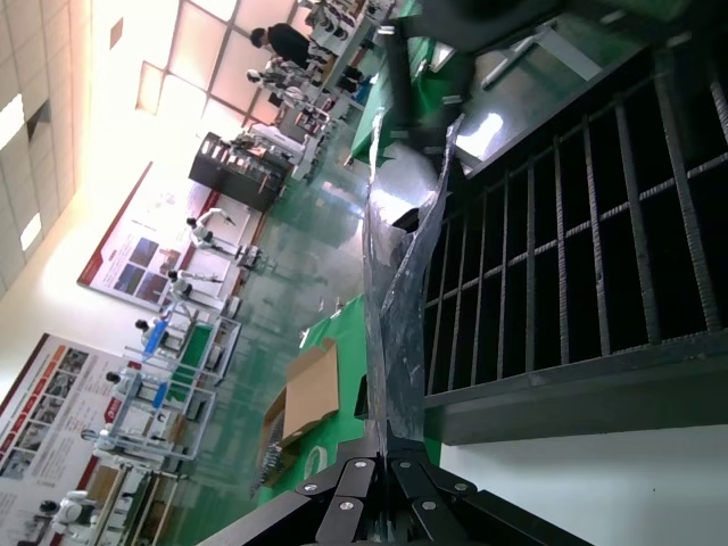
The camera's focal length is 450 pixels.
What's the distance to the point at (364, 151) from the camera position? Tell me briefly. It's about 1.89m away.
Tell me the distance from the viewpoint to the point at (720, 314). Tell me briefly. Roughly 0.30m.
Determine whether the point at (163, 476) or the point at (531, 498) is closer to the camera. Tell me briefly. The point at (531, 498) is the nearer one.
What's the camera depth reading for the point at (49, 526)? Tell me briefly. Maybe 5.83m.
Estimate how far from the lens the point at (106, 418) is. Tell me briefly. It's 6.43m away.
In the actual world, the point at (364, 151) is how far from the point at (106, 418)? Tell me briefly. Around 6.43m, point to point.
I need to know if the point at (154, 375) is closer than 3m to the camera. (yes/no) no
How much distance lies between the point at (531, 498) and the point at (154, 375), point to point? Tell me briefly. ~6.42m
